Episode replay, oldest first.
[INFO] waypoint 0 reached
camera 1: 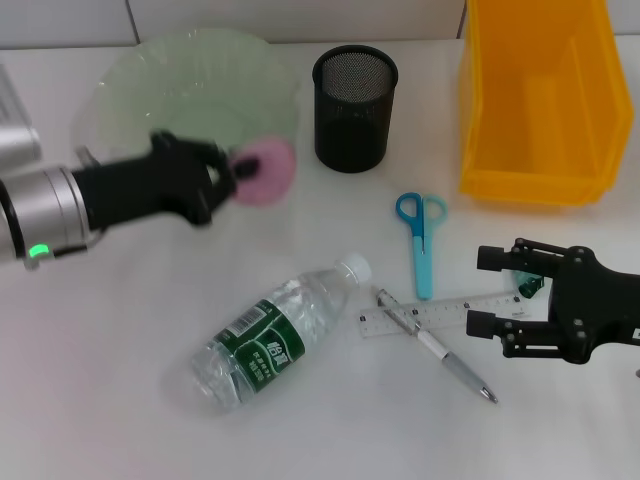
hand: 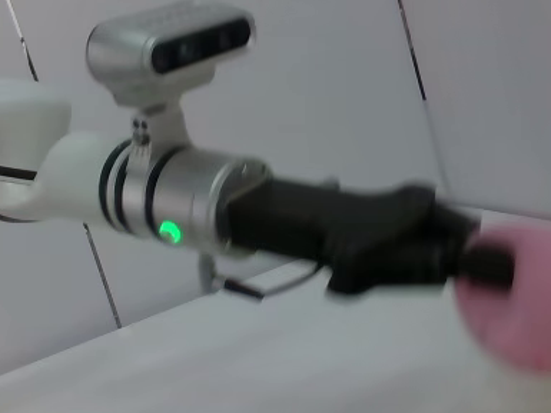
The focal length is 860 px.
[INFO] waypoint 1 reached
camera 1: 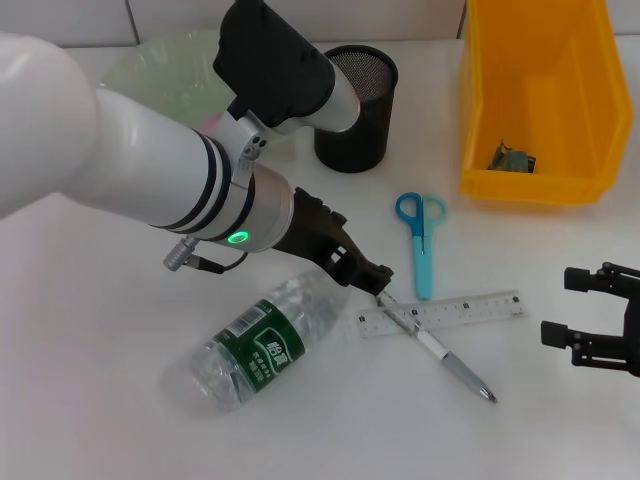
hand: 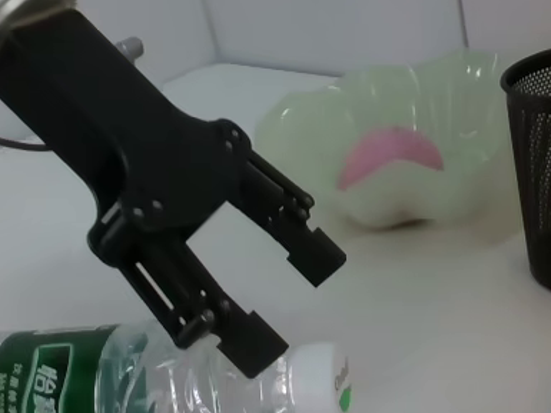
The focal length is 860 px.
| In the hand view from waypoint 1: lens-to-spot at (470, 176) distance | 481 millimeters |
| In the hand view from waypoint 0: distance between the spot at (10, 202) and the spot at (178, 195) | 134 millimeters |
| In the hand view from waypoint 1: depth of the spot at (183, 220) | 292 millimeters |
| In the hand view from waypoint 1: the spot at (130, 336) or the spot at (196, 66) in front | the spot at (130, 336) |
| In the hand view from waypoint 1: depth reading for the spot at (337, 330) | 439 millimeters |
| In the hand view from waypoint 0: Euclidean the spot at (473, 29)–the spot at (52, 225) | 463 millimeters |
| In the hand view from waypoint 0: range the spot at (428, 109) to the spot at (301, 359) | 422 millimeters |
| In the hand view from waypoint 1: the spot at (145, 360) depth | 361 millimeters |
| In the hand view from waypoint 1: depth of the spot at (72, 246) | 622 millimeters |
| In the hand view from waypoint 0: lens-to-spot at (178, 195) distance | 470 millimeters |
